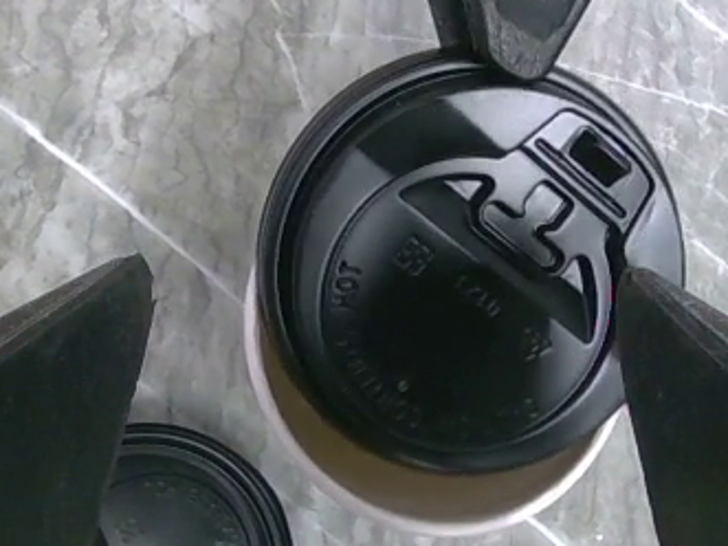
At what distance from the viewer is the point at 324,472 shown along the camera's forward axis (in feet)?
0.573

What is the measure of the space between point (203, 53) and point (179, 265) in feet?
0.252

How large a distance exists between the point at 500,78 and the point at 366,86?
25 millimetres

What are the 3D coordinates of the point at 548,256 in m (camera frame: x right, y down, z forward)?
(0.034, -0.003, 0.157)

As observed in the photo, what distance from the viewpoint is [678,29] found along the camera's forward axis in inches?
13.83

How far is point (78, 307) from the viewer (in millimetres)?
123

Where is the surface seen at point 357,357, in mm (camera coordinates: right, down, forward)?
(-1, 15, 157)

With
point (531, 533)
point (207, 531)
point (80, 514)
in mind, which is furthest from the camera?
point (531, 533)

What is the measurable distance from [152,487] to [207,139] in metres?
0.115

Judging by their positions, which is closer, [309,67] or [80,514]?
[80,514]

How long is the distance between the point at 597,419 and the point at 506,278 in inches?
1.31

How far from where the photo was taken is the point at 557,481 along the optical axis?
0.178m

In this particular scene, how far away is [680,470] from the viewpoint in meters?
0.115

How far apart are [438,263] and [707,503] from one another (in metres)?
0.065

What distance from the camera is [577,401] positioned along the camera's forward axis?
0.532 feet

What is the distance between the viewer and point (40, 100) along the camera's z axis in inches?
11.42

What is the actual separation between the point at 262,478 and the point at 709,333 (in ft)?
0.616

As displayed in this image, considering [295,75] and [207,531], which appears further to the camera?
[295,75]

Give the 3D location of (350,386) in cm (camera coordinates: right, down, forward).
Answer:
(-0.2, 2.0, 15.8)

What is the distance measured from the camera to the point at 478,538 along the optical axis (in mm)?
294

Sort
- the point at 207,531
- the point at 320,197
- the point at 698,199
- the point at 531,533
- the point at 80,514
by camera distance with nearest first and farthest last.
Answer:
the point at 80,514 → the point at 320,197 → the point at 207,531 → the point at 531,533 → the point at 698,199

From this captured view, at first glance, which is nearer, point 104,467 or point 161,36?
point 104,467

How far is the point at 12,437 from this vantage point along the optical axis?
4.17 inches
